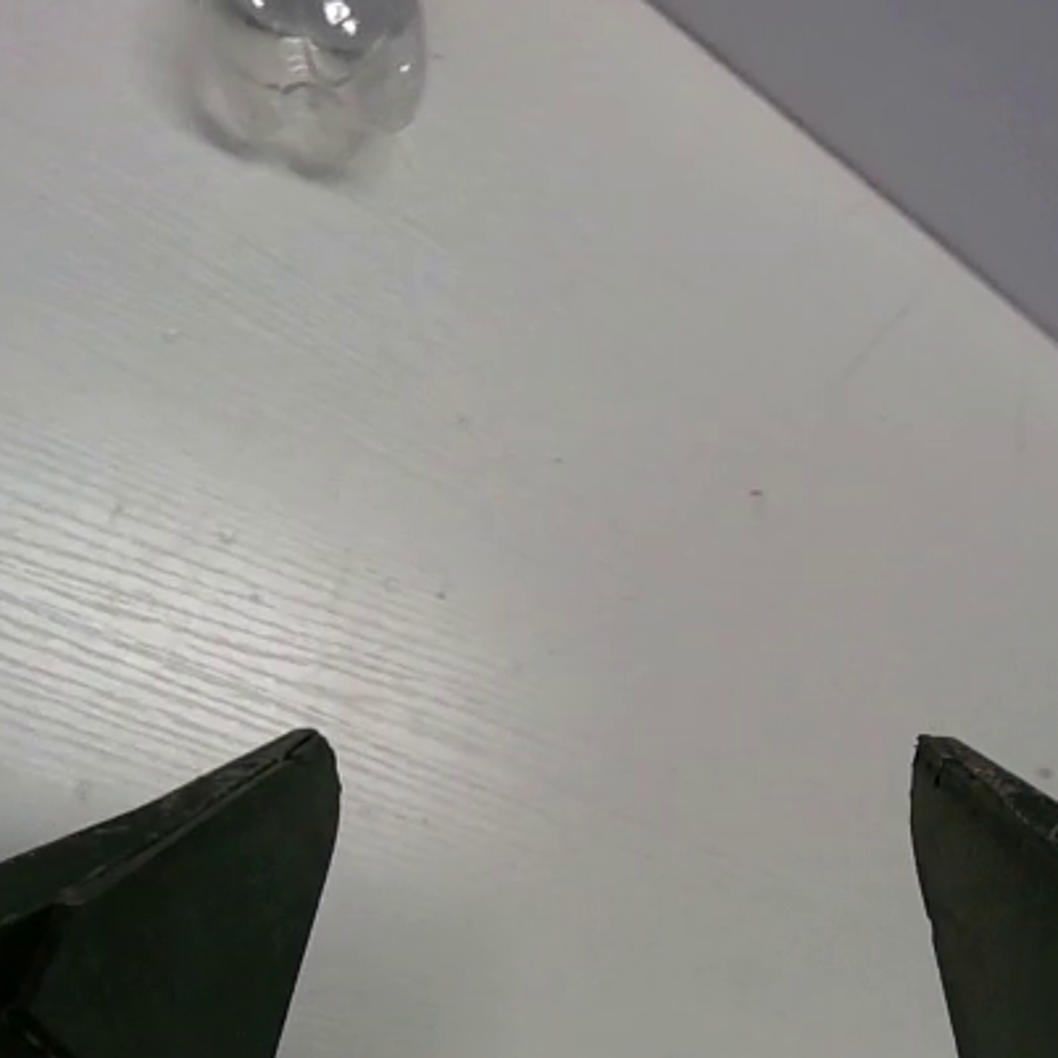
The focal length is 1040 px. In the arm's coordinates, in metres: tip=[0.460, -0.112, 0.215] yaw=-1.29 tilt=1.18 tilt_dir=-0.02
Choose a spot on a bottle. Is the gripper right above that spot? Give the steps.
Bottle: at (264, 106)
Spot straight below the gripper: (251, 799)
Offset right in the image ≈ -0.018 m
Offset up in the image ≈ 0.215 m
Image right, in the arm's axes = (cos(yaw), sin(yaw)) = (cos(-1.29), sin(-1.29)) = (0.277, -0.961)
Image up, in the arm's axes = (-sin(yaw), cos(yaw)) = (0.961, 0.277)
Move = offset right × image right + offset up × image up = -0.018 × (0.277, -0.961) + 0.215 × (0.961, 0.277) = (0.202, 0.077) m
New position = tip + move = (0.460, -0.112) + (0.202, 0.077) = (0.662, -0.035) m
Distance to move = √(0.202² + 0.077²) = 0.216 m
Lined up (within 0.02 m)? 0.216 ≥ 0.02, so no
